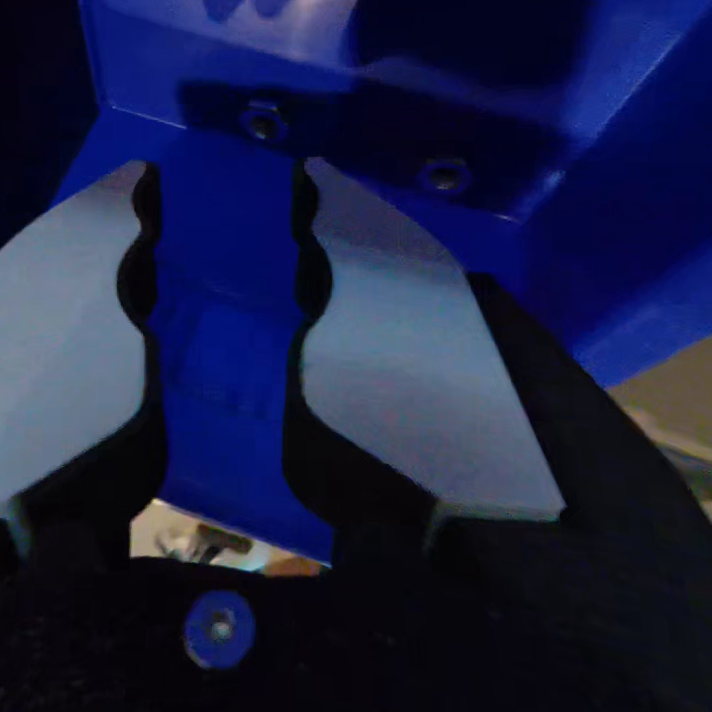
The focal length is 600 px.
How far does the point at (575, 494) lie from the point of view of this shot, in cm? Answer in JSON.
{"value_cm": 7.7}

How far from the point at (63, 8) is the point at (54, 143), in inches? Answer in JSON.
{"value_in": 1.4}

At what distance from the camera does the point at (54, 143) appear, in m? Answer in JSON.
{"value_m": 0.139}

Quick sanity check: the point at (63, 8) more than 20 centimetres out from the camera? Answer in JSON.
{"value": false}

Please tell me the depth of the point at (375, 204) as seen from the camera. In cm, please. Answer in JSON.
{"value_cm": 11.3}

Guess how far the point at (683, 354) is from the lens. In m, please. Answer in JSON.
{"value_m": 0.241}

